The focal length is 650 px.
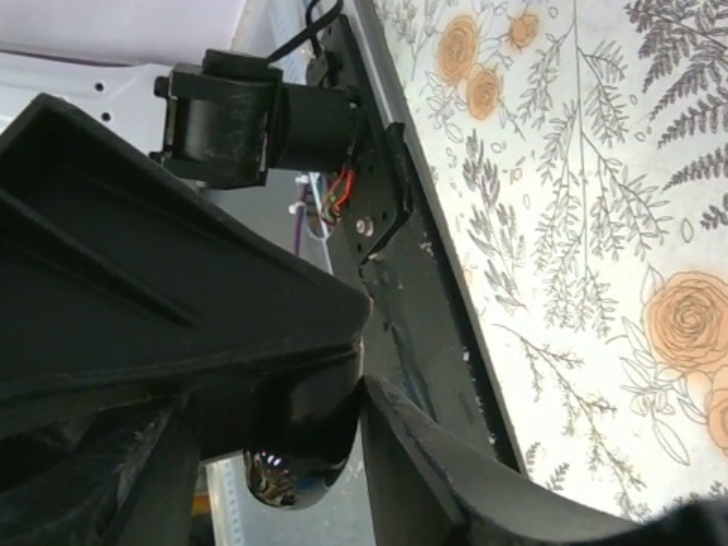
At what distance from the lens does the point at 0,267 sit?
12.0 centimetres

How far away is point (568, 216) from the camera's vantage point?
322mm

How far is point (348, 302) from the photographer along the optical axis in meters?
0.14

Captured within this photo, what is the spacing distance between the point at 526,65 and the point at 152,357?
0.29 meters

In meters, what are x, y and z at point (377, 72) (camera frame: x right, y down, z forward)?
(0.008, -0.144, 0.479)

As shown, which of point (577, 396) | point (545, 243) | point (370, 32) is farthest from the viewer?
point (370, 32)

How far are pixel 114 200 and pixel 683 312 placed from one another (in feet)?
0.74

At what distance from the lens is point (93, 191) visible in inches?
5.20

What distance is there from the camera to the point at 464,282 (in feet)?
1.28

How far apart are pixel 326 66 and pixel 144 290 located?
431mm

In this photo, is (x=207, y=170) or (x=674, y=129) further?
(x=207, y=170)

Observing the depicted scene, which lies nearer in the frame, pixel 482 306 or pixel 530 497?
pixel 530 497

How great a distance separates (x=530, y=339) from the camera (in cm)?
34.1

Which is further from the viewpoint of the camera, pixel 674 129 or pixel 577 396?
pixel 577 396

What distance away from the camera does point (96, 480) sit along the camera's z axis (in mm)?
79

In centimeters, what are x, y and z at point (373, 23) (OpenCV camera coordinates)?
(0.5, -18.6, 49.7)

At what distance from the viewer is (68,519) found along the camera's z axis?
0.206 feet

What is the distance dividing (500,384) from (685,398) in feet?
0.35

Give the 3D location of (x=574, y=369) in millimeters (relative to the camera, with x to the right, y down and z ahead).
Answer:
(97, 46, 316)

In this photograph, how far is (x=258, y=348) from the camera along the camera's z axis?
12.5cm

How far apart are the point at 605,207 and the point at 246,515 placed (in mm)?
552

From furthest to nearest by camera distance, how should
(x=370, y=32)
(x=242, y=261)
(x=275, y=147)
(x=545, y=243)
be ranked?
1. (x=370, y=32)
2. (x=275, y=147)
3. (x=545, y=243)
4. (x=242, y=261)

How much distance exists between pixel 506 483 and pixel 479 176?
1.017 ft
